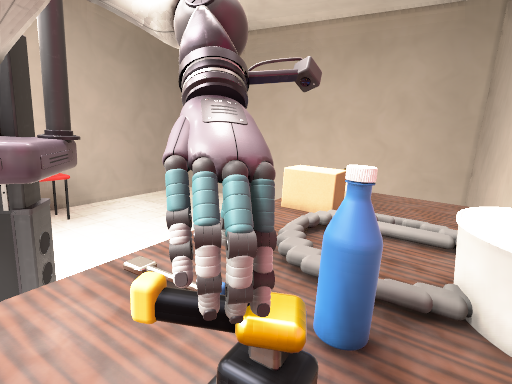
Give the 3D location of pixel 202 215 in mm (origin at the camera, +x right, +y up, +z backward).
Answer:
(-32, -14, -172)

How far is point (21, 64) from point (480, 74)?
160.41 inches

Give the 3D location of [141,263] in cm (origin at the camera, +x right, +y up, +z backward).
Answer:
(-19.9, -12.4, -50.5)

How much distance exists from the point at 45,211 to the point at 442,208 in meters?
1.361

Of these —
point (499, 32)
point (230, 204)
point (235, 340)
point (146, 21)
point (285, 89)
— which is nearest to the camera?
point (230, 204)

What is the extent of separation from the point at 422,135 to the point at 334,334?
3877 mm

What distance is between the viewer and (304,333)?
0.202m

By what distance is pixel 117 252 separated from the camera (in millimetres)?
2618

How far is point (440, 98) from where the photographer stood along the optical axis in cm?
343.5

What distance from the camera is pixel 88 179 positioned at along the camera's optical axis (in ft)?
13.293

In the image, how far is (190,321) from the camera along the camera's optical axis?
0.739ft

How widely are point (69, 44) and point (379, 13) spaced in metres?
3.862

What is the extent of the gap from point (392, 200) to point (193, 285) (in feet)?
3.437

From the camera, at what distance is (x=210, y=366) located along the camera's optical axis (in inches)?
12.43

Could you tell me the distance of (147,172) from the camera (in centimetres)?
489.2

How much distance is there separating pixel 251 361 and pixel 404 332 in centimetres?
26.8

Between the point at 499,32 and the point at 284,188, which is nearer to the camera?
the point at 284,188

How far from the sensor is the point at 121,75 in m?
4.232

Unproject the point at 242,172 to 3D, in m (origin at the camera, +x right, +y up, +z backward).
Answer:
(-0.009, 0.013, -0.187)

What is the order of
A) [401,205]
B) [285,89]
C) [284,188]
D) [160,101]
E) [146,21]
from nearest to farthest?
[146,21] < [284,188] < [401,205] < [285,89] < [160,101]

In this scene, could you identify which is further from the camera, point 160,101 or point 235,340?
point 160,101

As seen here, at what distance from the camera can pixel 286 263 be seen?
577 mm

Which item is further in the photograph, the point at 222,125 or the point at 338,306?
the point at 338,306
